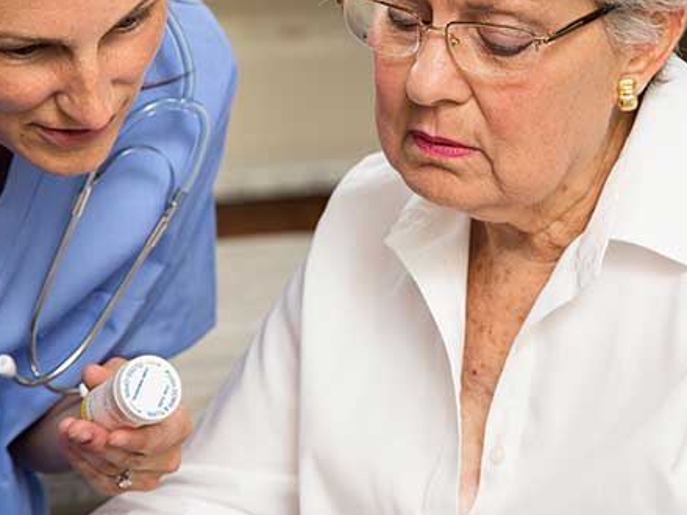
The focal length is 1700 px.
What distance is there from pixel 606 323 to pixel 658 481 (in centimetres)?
15

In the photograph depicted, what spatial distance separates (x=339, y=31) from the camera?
4305mm

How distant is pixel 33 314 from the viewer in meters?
1.71

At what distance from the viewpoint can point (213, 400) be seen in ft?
5.67

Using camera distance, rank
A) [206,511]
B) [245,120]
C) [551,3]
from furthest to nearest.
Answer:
1. [245,120]
2. [206,511]
3. [551,3]

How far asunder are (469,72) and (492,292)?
254mm

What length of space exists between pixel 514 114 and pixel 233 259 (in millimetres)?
1428

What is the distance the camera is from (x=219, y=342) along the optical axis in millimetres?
2181

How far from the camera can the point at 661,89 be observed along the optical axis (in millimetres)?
1509

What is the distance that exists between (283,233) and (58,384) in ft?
6.76

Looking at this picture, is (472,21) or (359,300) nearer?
(472,21)

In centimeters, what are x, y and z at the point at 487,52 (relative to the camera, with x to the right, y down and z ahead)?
(12, -17, 139)

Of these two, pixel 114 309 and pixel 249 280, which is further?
pixel 249 280

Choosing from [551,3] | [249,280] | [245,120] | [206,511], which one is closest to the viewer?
[551,3]

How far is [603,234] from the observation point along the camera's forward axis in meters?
1.46

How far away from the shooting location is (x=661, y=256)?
1.45 m

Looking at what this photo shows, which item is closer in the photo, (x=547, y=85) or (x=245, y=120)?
(x=547, y=85)

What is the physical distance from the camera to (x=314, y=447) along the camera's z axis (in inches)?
62.7

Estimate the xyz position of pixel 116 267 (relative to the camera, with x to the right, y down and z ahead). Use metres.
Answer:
(-0.24, 0.01, 1.76)

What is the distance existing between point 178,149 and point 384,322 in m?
0.30

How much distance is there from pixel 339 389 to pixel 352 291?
0.11 meters

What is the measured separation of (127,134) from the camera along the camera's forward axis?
1731mm

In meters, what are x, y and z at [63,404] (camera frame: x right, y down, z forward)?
(-0.30, 0.16, 1.82)
